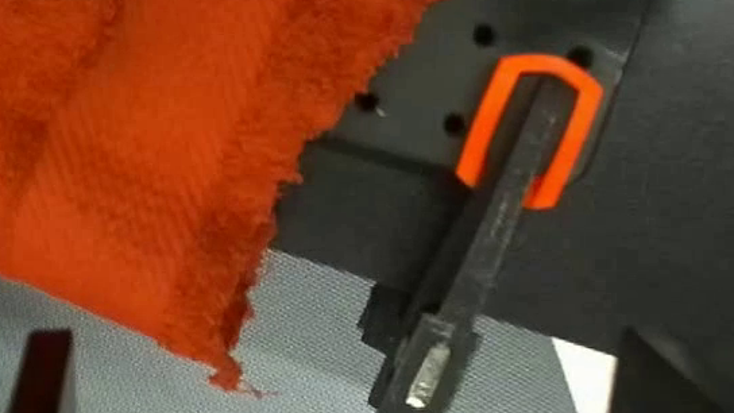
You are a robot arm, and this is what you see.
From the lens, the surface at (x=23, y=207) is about 27.8 cm away.
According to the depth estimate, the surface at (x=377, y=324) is 29.3 cm from the camera.
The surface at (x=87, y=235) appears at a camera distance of 27.4 cm.
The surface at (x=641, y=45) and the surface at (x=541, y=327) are 8.0 cm apart.
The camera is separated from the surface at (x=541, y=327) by 29.2 cm.
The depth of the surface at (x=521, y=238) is 28.8 cm.
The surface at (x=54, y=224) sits 27.6 cm from the camera.
